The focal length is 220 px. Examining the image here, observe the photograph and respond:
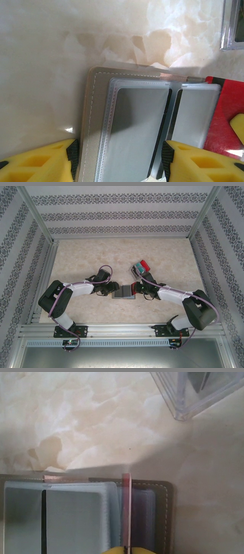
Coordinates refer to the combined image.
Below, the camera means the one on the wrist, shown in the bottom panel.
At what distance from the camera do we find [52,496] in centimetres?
14.5

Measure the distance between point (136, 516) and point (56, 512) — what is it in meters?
0.055

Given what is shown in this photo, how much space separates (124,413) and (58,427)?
0.059 m

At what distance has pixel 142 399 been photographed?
133 mm

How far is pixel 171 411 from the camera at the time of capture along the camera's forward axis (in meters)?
0.123

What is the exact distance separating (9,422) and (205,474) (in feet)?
0.582

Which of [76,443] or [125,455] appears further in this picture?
[76,443]

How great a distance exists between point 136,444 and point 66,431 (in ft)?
0.196

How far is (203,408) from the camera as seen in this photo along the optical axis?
11.4cm

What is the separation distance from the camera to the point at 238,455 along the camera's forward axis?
0.104 m

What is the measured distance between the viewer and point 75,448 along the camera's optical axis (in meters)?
0.159

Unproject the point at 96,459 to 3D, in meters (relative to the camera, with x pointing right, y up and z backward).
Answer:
(-0.017, 0.002, -0.149)

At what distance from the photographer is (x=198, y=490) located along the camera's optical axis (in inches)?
4.43

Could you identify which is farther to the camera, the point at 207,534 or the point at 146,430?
the point at 146,430

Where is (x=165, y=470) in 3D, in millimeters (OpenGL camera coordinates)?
(25, -4, -123)

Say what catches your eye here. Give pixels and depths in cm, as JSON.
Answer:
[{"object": "flat grey bifold card holder", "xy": [72, 530], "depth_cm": 13.3}]

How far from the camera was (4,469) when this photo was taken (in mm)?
204

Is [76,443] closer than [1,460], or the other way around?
[76,443]
